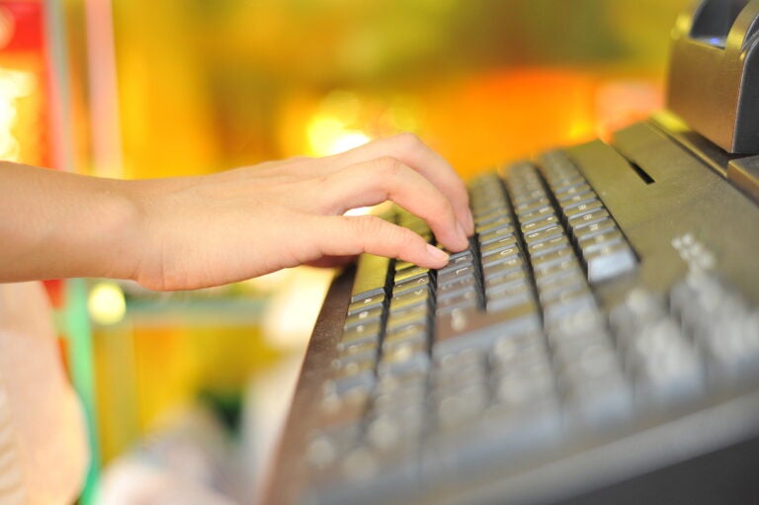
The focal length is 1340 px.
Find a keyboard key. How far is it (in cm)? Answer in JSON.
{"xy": [610, 262], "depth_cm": 49.5}
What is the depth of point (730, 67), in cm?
58.8
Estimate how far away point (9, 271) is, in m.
0.573
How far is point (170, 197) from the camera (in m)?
0.607
